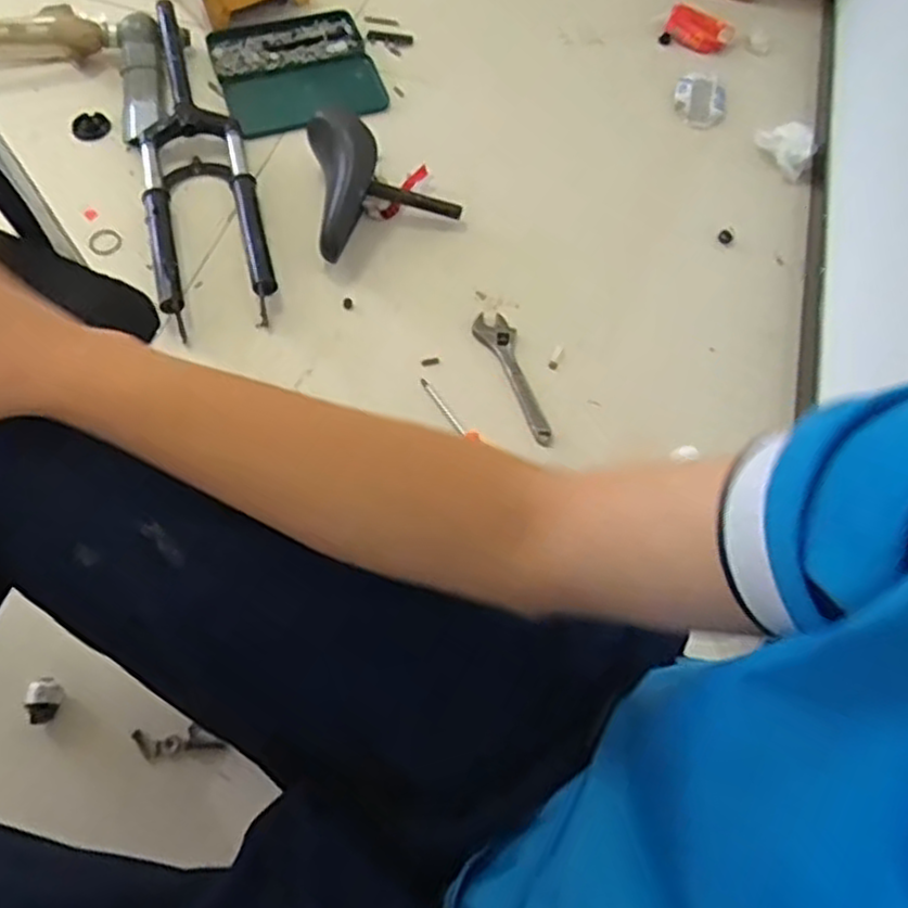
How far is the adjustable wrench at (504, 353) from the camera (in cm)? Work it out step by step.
Opposite edges: (477, 314), (553, 443)
True size across the line of sight ≈ 18.8 cm
Size in the image = √((553 - 477)² + (443 - 314)²) = 150 px
Focal length ≈ 790 px
Distance from the camera = focal length × true size / size in the image = 790 × 18.8 / 150 = 99.0 cm
